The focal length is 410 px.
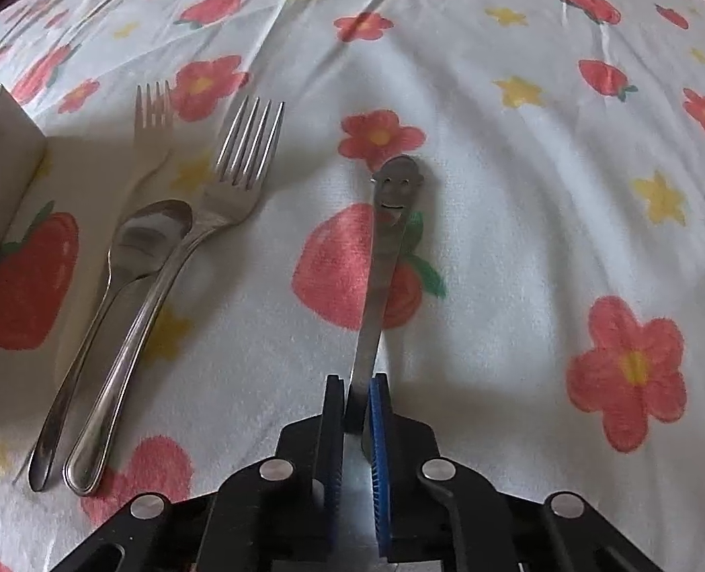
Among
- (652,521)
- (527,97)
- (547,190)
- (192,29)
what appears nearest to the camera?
(652,521)

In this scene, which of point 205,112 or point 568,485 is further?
point 205,112

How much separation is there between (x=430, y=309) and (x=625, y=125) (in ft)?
0.476

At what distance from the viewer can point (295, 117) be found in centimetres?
17.9

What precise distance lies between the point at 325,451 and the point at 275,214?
0.326 feet

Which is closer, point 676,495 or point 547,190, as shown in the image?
point 676,495

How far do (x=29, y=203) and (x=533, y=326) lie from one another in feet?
0.858

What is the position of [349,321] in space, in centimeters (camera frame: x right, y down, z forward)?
(-0.1, 1.2, 13.9)

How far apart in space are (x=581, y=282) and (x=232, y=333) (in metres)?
0.128

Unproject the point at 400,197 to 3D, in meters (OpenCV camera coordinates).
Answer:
(0.018, -0.034, 0.156)

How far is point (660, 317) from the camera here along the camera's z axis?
127 millimetres

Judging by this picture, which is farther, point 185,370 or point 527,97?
point 527,97

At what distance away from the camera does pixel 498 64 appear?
0.606 feet

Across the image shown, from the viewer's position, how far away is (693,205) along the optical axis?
0.144 meters

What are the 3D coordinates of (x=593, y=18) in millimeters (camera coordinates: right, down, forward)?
(166, -186, 205)

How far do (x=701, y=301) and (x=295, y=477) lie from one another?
6.60 inches

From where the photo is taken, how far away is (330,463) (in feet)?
0.276

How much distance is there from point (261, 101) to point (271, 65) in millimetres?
31

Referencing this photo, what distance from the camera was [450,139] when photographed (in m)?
0.166

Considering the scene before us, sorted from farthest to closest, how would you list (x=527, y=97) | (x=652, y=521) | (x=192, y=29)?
(x=192, y=29) → (x=527, y=97) → (x=652, y=521)

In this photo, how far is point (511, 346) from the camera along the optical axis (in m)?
0.130

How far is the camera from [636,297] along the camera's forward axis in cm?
13.2

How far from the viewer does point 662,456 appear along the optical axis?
10.8cm
